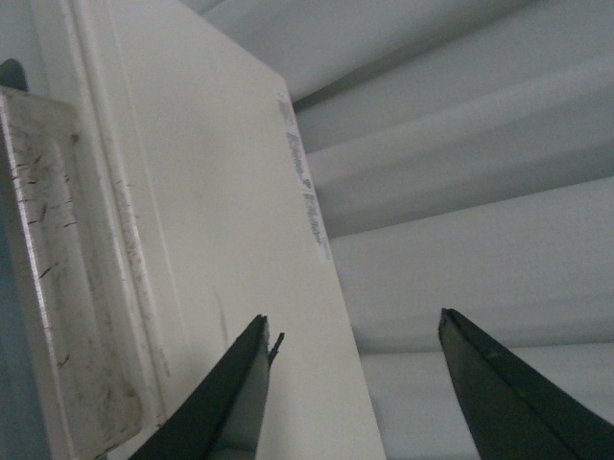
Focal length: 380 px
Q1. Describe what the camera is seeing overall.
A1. A flat, pale panel with a worn, recessed part runs down the left side of the view. Behind it on the right is a pale grey surface with broad ridges or folds. Two gripper fingers reach in from the bottom.

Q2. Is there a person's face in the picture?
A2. No, there isn't.

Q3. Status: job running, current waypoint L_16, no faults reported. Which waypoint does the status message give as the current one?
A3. The current waypoint is L_16.

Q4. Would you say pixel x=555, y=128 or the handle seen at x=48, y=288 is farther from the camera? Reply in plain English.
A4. Pixel x=555, y=128 is the farther one.

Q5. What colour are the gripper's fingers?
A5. Dark grey or black.

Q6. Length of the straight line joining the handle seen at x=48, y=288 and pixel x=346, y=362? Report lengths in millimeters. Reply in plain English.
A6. About 224 millimeters, straight-line.

